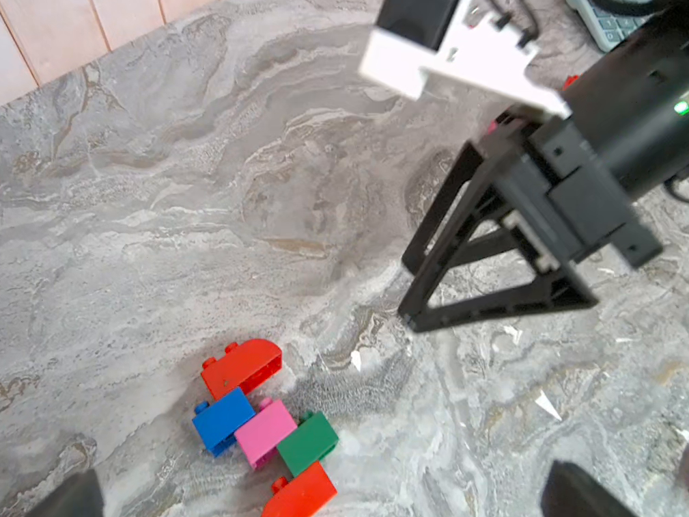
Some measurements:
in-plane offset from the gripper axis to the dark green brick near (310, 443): Left 0.7 centimeters, down 13.2 centimeters.
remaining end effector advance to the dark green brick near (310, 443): 11.8 centimeters.
